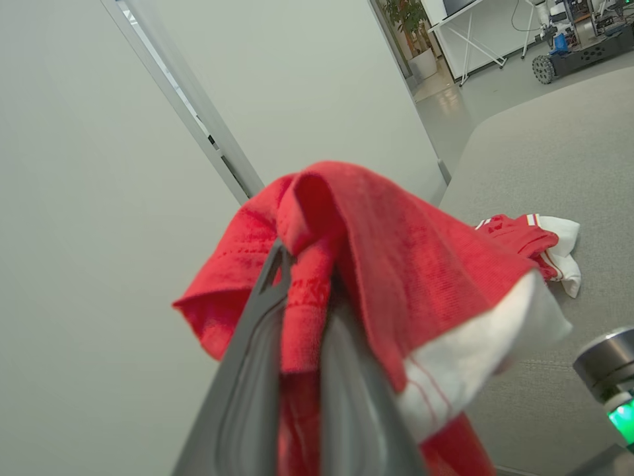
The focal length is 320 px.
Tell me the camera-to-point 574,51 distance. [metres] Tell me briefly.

The depth of point 574,51 is 2.001 meters.

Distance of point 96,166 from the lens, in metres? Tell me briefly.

In camera coordinates, point 96,166 has a depth of 0.511 meters.

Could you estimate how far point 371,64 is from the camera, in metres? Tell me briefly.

The distance between the lens and point 371,64 is 1.182 meters.

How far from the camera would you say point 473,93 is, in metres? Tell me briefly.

Along the camera's viewing axis, point 473,93 is 2.756 meters out.

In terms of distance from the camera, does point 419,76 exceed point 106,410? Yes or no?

yes

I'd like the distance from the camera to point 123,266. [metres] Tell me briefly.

The z-distance from the camera to point 123,266 is 0.522 meters.

